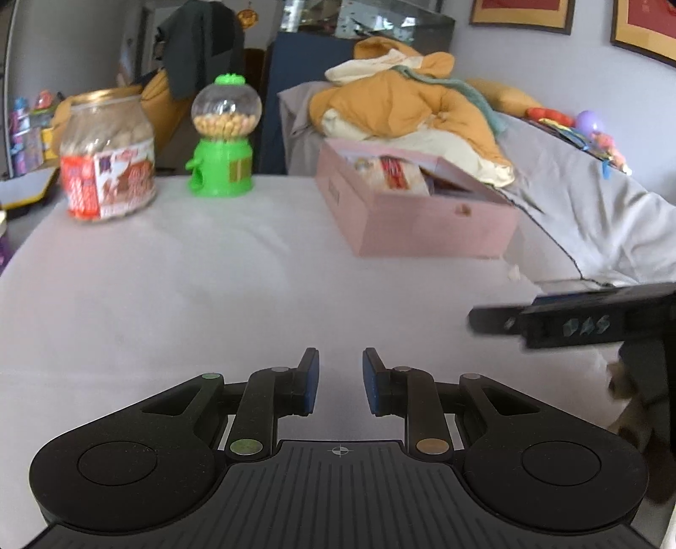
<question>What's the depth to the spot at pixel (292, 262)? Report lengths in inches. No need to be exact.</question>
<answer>about 11 inches</answer>
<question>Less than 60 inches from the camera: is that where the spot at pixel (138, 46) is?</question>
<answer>no</answer>
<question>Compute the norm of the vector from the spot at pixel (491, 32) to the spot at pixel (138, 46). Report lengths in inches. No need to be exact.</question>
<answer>about 198 inches</answer>
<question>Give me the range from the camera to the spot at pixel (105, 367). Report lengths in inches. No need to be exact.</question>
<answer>about 6 inches</answer>
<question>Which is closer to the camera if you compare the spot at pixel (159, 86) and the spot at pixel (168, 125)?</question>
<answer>the spot at pixel (159, 86)</answer>
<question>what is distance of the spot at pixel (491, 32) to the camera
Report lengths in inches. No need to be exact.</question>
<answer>about 45 inches</answer>
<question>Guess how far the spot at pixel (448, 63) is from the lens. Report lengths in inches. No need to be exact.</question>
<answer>about 42 inches</answer>
